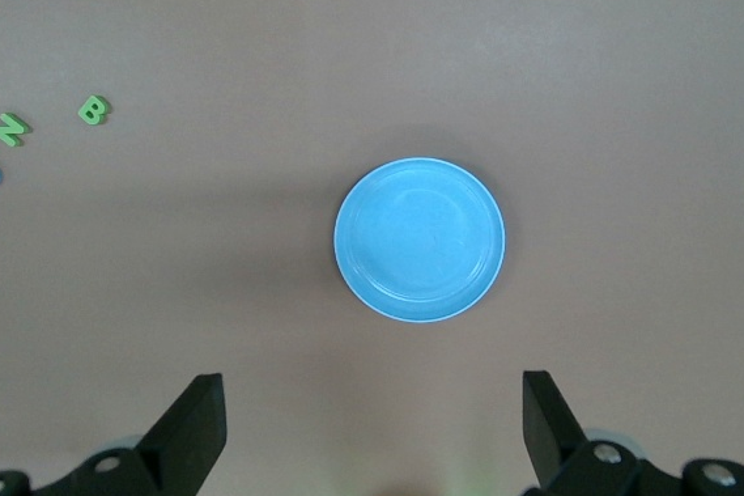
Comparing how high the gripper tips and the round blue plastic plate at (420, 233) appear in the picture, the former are lower.
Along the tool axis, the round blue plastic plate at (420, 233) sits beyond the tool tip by 43.7 cm.
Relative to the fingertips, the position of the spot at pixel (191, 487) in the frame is lower.
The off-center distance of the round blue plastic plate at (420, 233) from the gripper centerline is 3.1 cm to the right.
